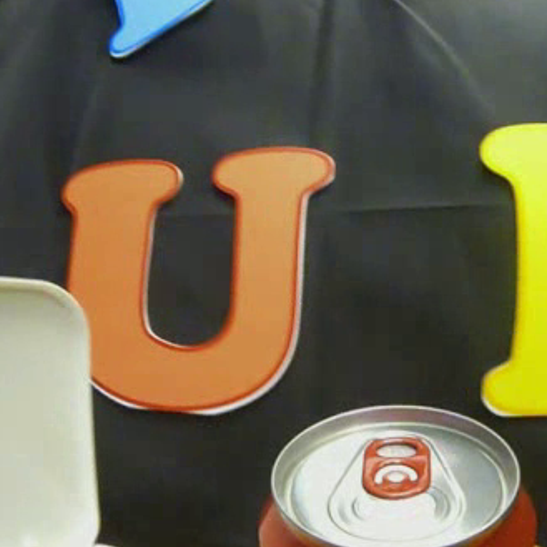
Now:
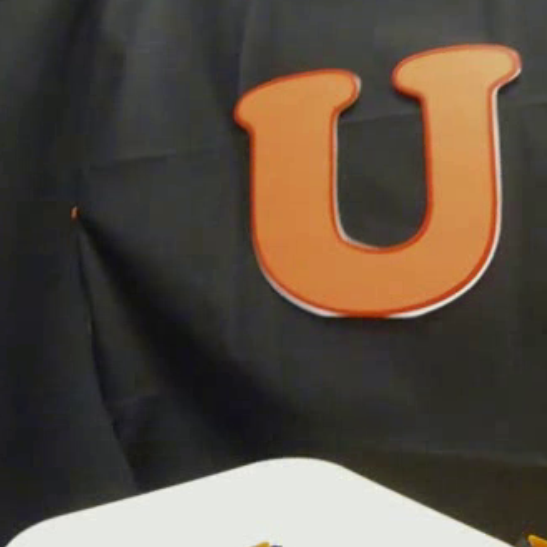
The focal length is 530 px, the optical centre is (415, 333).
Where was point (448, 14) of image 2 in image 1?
[276, 111]
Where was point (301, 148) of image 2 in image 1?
[118, 239]
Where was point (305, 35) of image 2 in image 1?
[140, 119]
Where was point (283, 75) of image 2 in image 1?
[113, 160]
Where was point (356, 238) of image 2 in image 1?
[162, 335]
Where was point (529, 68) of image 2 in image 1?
[342, 175]
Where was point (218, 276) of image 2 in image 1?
hidden
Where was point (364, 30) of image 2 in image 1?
[196, 120]
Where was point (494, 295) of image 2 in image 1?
[291, 397]
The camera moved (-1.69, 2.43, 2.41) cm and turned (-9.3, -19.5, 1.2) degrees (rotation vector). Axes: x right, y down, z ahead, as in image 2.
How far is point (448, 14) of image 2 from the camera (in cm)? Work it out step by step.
In image 1: (276, 111)
Lens distortion: too large to triangulate
Estimated depth: about 43.0 cm
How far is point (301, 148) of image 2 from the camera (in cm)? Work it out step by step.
In image 1: (118, 239)
Lens distortion: too large to triangulate
Estimated depth: about 49.1 cm
